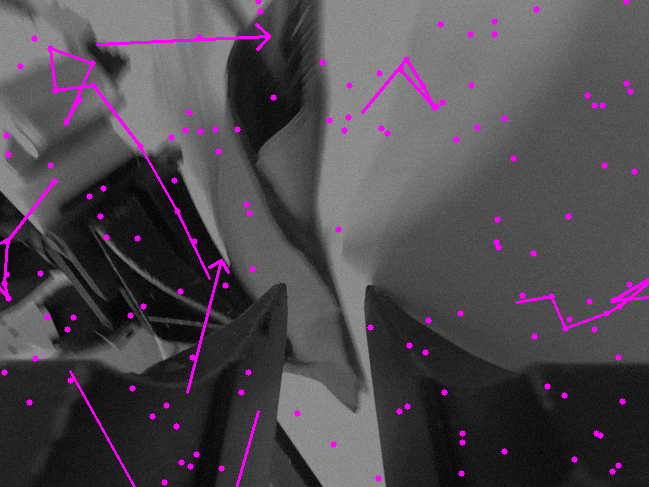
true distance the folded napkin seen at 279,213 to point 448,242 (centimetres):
7
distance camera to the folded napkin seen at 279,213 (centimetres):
16
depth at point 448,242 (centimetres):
11
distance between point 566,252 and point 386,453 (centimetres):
6
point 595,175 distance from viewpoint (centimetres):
8
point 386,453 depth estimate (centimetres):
10
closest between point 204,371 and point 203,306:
point 204,371
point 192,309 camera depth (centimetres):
21
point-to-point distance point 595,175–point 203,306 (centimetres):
18
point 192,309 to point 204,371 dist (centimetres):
15
